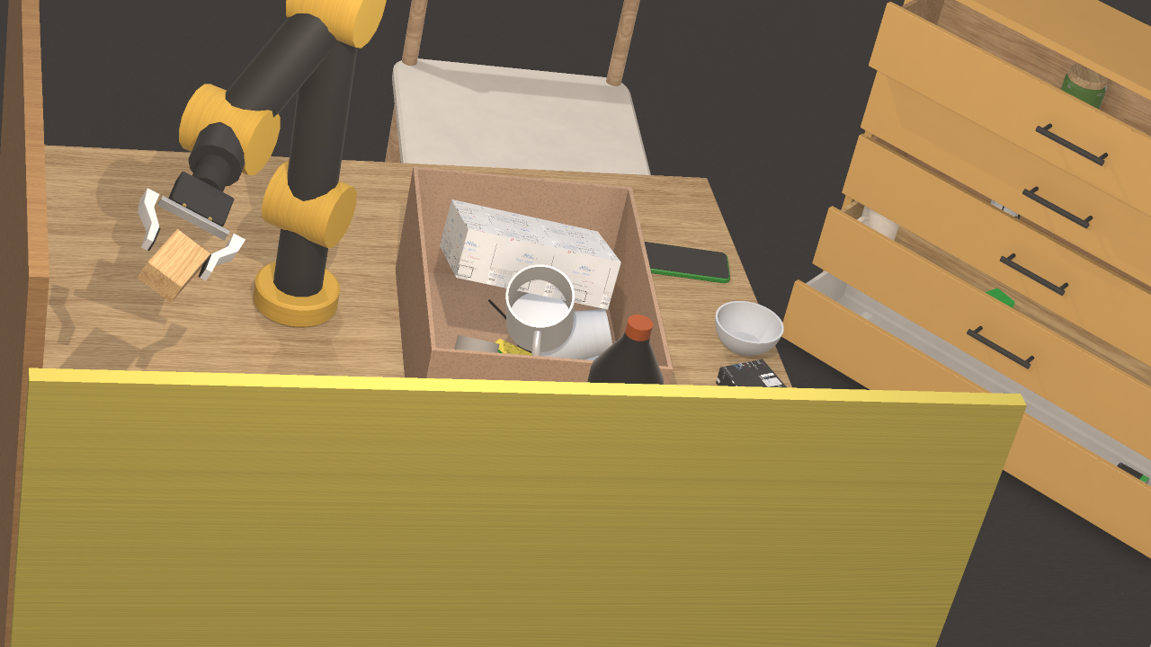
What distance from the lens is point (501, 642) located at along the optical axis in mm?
2697

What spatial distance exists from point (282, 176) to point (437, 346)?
30.8cm

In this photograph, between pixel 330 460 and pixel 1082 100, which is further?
pixel 1082 100

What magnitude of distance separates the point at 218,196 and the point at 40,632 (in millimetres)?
596

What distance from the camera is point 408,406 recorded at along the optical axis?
246.2 centimetres

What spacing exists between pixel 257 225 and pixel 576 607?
3.049ft

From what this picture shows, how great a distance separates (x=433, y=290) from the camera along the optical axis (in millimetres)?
3317

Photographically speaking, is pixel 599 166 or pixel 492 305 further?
pixel 599 166

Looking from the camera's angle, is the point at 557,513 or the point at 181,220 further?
the point at 181,220

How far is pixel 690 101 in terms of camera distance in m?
5.398

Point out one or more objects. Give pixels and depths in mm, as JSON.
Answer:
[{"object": "block", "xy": [173, 265], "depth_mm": 2781}]

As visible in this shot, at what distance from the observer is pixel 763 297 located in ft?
15.859

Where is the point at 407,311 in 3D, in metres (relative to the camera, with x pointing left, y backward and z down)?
(0.219, -3.180, -0.016)

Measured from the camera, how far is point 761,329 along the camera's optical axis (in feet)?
11.049

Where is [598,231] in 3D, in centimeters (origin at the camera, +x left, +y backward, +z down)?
(-3.1, -333.8, -12.6)

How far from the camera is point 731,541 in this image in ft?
8.754

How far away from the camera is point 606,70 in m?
5.437

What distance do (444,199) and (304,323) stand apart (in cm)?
25.9
